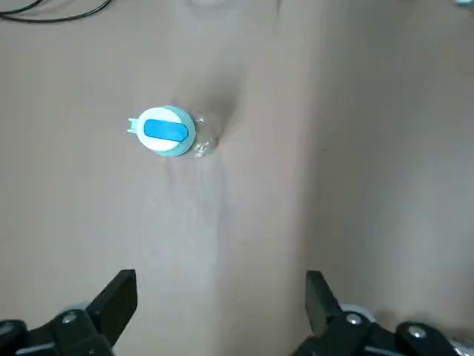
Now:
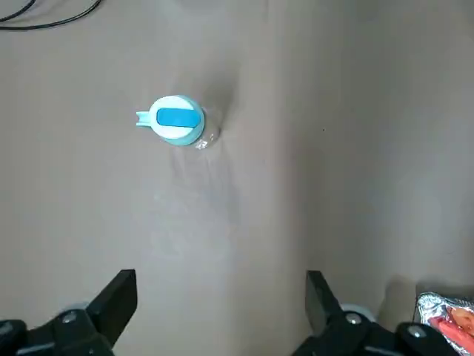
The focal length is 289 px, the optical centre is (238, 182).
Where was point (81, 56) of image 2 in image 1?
[85, 54]
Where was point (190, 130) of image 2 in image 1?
[177, 143]
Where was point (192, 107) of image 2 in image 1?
[180, 121]
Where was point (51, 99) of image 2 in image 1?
[53, 95]
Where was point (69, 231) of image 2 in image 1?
[61, 226]
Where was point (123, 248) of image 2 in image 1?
[113, 248]
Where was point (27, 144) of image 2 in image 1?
[27, 138]
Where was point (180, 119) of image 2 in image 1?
[167, 132]
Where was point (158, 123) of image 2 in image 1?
[145, 134]
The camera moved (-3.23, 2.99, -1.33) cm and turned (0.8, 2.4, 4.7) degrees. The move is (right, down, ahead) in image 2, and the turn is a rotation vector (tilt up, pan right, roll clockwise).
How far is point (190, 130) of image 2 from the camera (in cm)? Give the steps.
Match in image 1: (177, 143)
Lens distortion: small
Without the rotation = (177, 143) rotated by (-0.8, -2.4, -4.7) degrees = (161, 152)
Parallax in x = 161 - 190 = -29 px
Pixels from centre = 161 - 238 = -77 px
Depth = (focal length * move right - pixels from centre * move ahead) / parallax = (289 * (-3.23) - (-77) * (-1.33)) / (-29) = (-933.47 - 102.41) / (-29) = -1035.88 / (-29) = 35.7 cm
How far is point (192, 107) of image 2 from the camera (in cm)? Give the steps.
Match in image 1: (180, 121)
Lens distortion: small
Without the rotation = (180, 121) rotated by (-0.8, -2.4, -4.7) degrees = (163, 130)
Parallax in x = 163 - 192 = -29 px
Pixels from centre = 163 - 238 = -75 px
Depth = (focal length * move right - pixels from centre * move ahead) / parallax = (289 * (-3.23) - (-75) * (-1.33)) / (-29) = (-933.47 - 99.75) / (-29) = -1033.22 / (-29) = 35.6 cm
